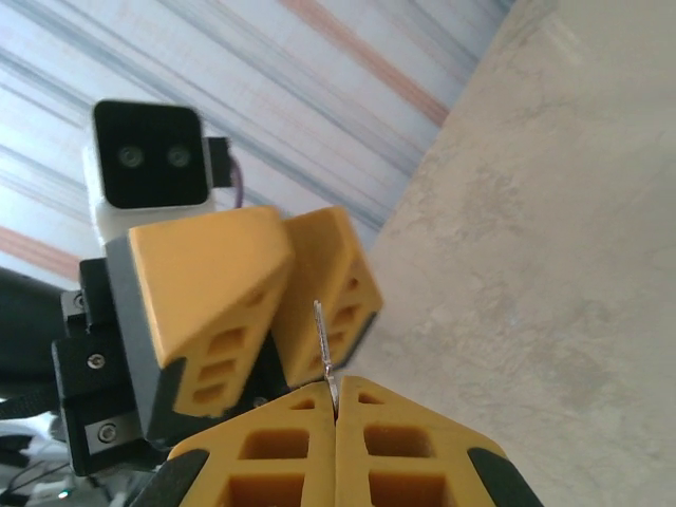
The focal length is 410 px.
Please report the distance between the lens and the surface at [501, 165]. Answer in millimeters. 507 millimeters
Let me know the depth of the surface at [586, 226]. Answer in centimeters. 36.7 centimeters
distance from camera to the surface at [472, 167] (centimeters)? 55.4 centimeters
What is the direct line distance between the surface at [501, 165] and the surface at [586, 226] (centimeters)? 16.5 centimeters
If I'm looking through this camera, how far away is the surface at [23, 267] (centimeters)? 61.5 centimeters
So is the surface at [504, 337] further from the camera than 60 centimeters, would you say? no
